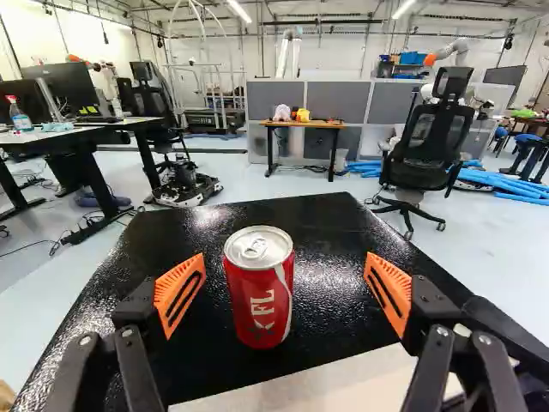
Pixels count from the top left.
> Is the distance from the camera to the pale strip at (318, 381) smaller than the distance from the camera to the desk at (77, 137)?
Yes
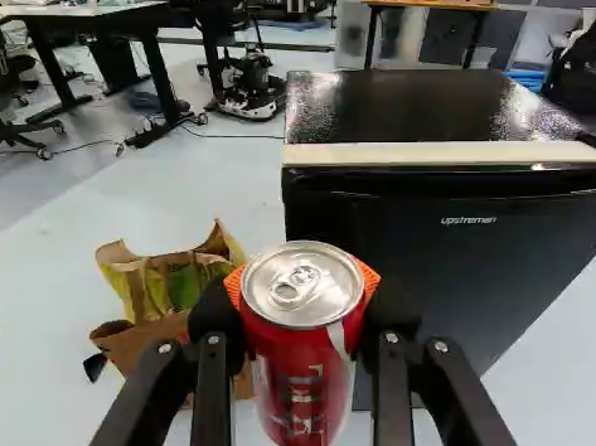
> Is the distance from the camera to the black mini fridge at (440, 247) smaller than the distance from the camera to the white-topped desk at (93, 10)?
Yes
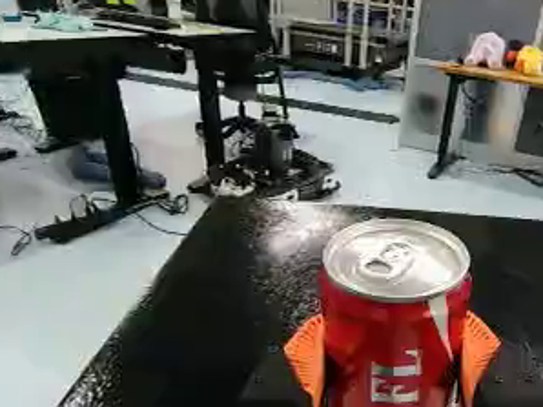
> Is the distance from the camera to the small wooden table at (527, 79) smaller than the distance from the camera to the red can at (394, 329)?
No
